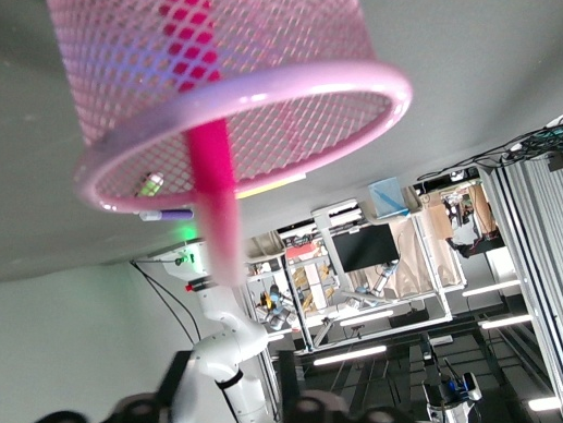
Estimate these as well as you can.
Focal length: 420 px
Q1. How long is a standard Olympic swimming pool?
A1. 50 metres

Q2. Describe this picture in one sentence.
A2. A pink mesh holder is seen up close on a grey surface, with a white robot arm and a busy workspace behind it.

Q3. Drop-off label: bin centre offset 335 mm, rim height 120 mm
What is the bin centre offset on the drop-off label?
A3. 335 mm

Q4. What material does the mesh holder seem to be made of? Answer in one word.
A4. Metal

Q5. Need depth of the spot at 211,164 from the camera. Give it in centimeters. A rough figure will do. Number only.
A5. 13

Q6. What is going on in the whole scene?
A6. The view appears upside down, with a grey surface across the top and a pink mesh holder close to the camera. A white robot arm stands against a pale wall. Behind it are metal frames, a dark screen, assorted equipment and long bright lights.

